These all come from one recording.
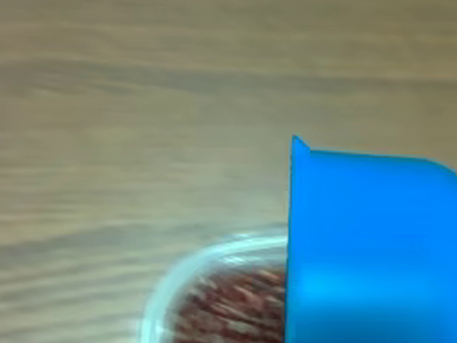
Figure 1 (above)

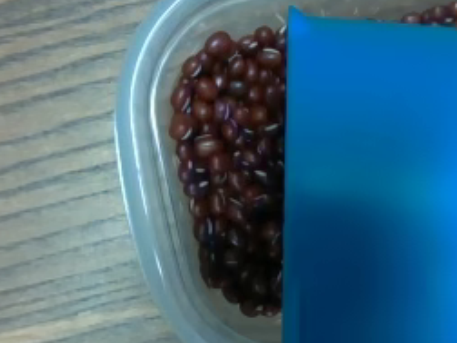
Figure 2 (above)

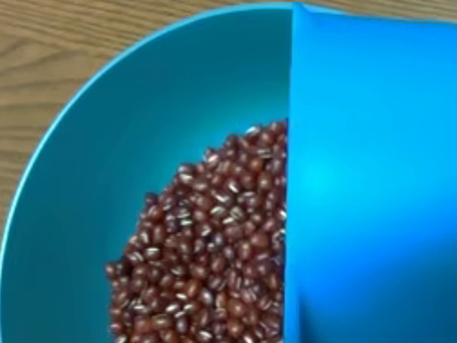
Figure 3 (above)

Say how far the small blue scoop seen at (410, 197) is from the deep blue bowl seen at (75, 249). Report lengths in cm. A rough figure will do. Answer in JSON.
{"value_cm": 16}
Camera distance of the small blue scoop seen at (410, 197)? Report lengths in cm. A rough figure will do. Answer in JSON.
{"value_cm": 9}
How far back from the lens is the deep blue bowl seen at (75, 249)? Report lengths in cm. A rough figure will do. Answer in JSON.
{"value_cm": 23}
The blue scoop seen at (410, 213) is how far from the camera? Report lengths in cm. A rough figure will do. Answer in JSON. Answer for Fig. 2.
{"value_cm": 9}
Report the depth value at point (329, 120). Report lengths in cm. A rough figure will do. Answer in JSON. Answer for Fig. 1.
{"value_cm": 35}
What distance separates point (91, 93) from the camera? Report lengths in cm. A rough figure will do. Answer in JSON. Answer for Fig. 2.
{"value_cm": 22}
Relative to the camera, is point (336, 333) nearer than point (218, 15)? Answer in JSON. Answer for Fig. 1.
{"value": true}
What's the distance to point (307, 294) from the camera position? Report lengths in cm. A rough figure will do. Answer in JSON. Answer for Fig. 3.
{"value_cm": 9}
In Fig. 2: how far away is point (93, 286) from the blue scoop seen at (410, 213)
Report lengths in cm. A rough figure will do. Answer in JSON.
{"value_cm": 16}
